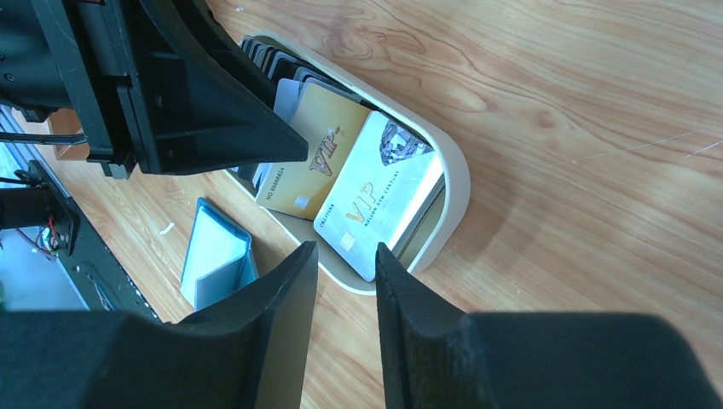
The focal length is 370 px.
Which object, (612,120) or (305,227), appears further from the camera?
(305,227)

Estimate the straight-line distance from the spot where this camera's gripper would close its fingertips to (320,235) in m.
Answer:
0.09

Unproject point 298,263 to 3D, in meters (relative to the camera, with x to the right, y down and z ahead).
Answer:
(-0.019, 0.019, 0.117)

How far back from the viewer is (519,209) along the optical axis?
0.642ft

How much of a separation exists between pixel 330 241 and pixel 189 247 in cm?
19.6

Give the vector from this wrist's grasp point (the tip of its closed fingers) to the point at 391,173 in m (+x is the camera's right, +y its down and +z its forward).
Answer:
(0.024, -0.035, 0.052)

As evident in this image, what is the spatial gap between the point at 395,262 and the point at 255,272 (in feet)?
0.67

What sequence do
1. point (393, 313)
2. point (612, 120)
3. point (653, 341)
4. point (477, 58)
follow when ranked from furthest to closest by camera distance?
point (477, 58)
point (612, 120)
point (393, 313)
point (653, 341)

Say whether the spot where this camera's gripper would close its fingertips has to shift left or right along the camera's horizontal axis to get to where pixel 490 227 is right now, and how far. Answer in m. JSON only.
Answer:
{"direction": "right", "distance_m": 0.080}

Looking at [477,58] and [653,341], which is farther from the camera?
[477,58]

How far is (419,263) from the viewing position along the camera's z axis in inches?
7.41

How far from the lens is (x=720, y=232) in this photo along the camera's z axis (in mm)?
152

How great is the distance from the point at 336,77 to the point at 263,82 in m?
0.04

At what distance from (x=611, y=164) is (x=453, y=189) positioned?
0.07 m

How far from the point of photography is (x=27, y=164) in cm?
62.1

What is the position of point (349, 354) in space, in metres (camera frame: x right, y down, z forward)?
(-0.007, 0.112, 0.271)

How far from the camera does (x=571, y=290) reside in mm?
185

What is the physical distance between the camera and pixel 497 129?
0.652ft

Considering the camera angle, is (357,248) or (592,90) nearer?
(592,90)

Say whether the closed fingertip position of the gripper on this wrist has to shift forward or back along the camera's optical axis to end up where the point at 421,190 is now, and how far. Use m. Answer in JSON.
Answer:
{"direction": "forward", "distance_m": 0.042}

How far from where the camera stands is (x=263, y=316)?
75mm

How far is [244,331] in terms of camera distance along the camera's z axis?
6.0 centimetres

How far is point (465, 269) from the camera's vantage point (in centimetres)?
21.5

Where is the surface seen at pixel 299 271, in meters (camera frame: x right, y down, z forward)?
(-0.017, 0.021, 0.109)

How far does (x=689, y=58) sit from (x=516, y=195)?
0.09 meters

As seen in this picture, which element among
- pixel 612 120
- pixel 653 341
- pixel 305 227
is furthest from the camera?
pixel 305 227

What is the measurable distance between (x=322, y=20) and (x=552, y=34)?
152mm
